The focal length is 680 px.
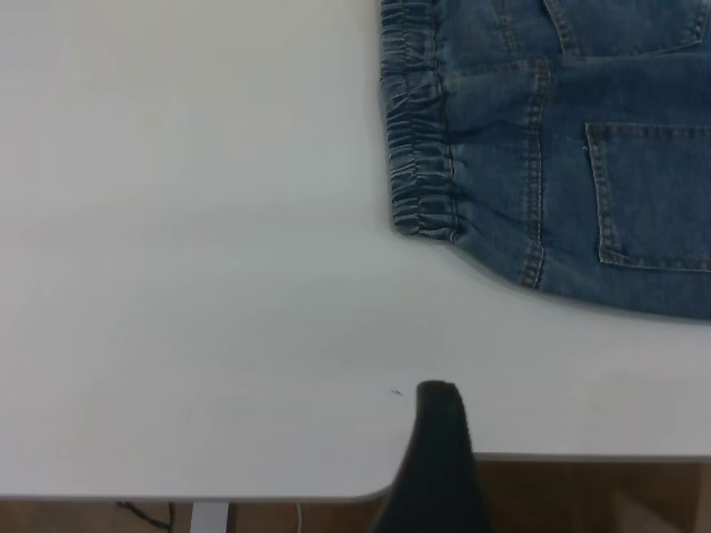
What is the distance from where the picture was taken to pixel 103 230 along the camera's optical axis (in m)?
0.489

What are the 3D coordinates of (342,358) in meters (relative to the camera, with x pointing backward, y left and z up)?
(-0.440, 0.013, -0.054)

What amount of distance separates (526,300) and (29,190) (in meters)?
0.367

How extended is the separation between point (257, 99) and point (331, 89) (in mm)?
61

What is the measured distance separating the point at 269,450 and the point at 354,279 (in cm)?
13.0

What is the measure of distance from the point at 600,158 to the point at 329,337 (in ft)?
0.766

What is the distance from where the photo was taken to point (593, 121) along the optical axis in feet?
1.647

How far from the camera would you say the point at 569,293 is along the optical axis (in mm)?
454

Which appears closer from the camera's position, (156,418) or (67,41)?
(156,418)

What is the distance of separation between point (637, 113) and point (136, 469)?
420mm

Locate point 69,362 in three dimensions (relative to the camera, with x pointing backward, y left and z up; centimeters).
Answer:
(-43.8, 18.7, -5.6)

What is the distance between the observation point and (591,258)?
46.1 centimetres

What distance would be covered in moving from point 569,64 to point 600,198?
0.362 feet

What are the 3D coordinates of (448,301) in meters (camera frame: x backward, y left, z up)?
(-0.461, -0.058, -0.018)

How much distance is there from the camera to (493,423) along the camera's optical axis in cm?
41.6

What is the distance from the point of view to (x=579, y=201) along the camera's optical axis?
0.477m

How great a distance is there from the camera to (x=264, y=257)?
0.479 meters

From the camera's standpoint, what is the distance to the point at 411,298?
0.464 meters

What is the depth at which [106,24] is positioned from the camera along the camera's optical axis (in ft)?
1.947
